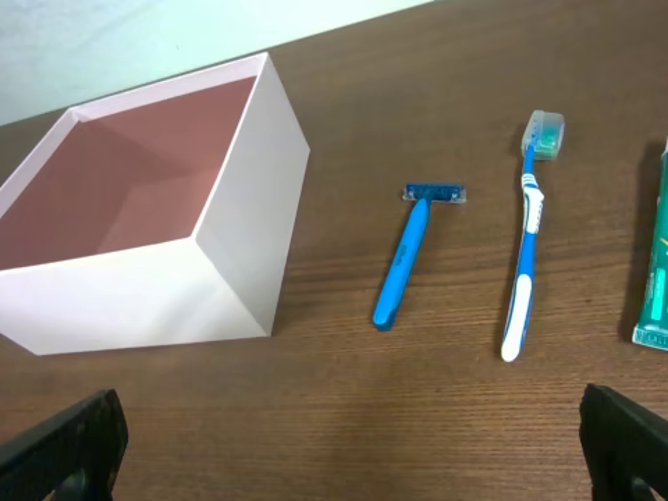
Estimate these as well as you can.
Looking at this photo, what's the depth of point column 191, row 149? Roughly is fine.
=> Estimated at 42 cm.
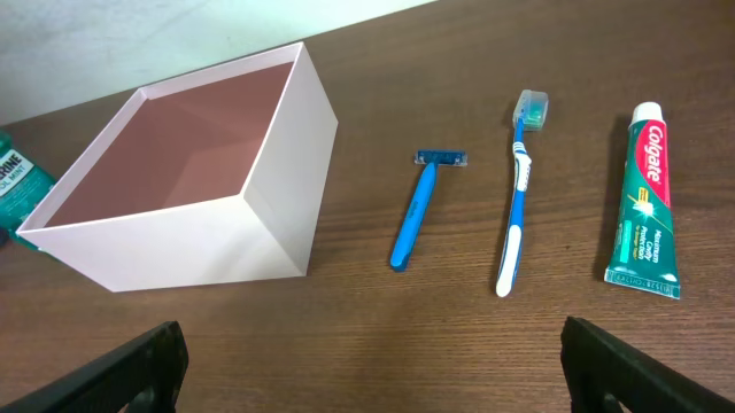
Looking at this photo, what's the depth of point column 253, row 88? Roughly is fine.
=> Estimated at 38 cm.
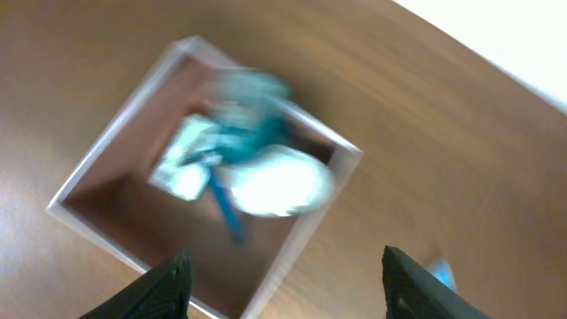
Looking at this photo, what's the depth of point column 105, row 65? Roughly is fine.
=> Estimated at 36 cm.
